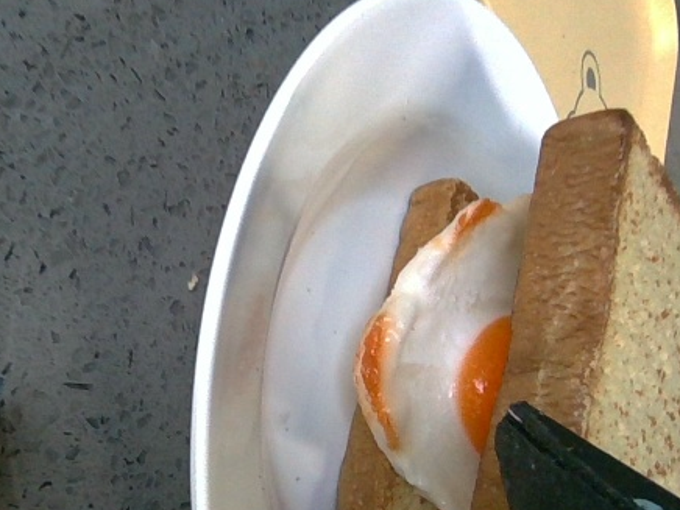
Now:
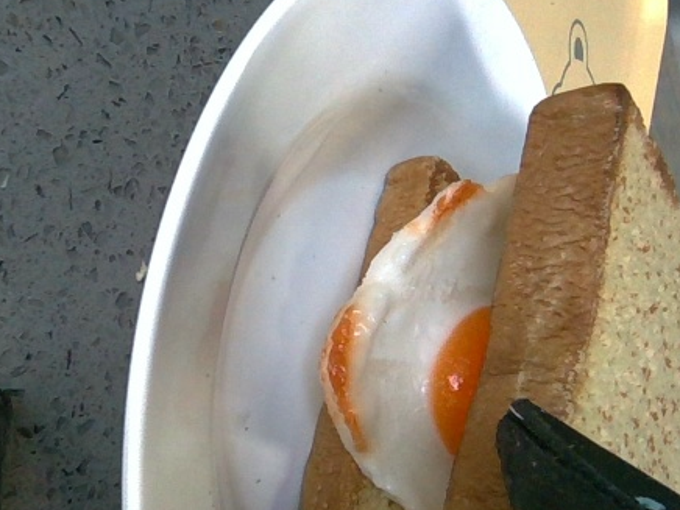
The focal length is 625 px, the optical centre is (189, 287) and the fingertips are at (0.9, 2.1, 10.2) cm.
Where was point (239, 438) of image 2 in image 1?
[280, 438]
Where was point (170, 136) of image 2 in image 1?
[216, 161]
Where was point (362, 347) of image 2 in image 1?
[393, 351]
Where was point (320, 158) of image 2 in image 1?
[349, 182]
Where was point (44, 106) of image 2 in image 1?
[110, 136]
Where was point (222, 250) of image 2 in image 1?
[265, 265]
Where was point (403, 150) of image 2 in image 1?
[425, 173]
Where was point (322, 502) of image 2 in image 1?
[357, 500]
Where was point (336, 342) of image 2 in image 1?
[368, 347]
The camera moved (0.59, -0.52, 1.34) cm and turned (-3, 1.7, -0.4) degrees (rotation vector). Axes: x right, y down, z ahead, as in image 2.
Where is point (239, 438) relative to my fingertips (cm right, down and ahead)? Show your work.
Same point in image 1: (280, 438)
Lens distortion: small
Without the rotation = (280, 438) rotated by (3, -1.7, 0.4) degrees = (259, 404)
Shift in y = 404 - 438 = -34 px
Pixels from centre = 404 - 287 = 117 px
Depth = (focal length * move down - pixels from centre * move ahead) / shift = (625 * (-0.52) - 117 * 1.34) / (-34) = (-325 - 156.78) / (-34) = -481.78 / (-34) = 14.2 cm
Right of the camera = (x - centre x) * depth / focal length = (239 - 189) * 14.2 / 625 = 1.1 cm
Down from the camera = (y - centre y) * depth / focal length = (438 - 287) * 14.2 / 625 = 3.4 cm
From the fingertips = (right, down, depth) - fingertips = (1.1, 3.4, 14.2) - (0.9, 2.1, 10.2) = (0.2, 1.3, 4.0) cm
Is that point where the fingertips would close? no
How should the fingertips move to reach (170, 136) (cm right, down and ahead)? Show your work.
Same point in image 1: (216, 161)
Lens distortion: small
Without the rotation = (216, 161) rotated by (3, -1.7, 0.4) degrees = (199, 127)
Shift in x = 199 - 170 = 29 px
Pixels from centre = 199 - 189 = 10 px
Depth = (focal length * move right - pixels from centre * move ahead) / shift = (625 * 0.59 - 10 * 1.34) / 29 = (368.75 - 13.4) / 29 = 355.35 / 29 = 12.3 cm
Right of the camera = (x - centre x) * depth / focal length = (170 - 189) * 12.3 / 625 = -0.4 cm
Down from the camera = (y - centre y) * depth / focal length = (136 - 287) * 12.3 / 625 = -3.0 cm
From the fingertips = (right, down, depth) - fingertips = (-0.4, -3.0, 12.3) - (0.9, 2.1, 10.2) = (-1.3, -5.1, 2.1) cm
Is that point where the fingertips would close? no
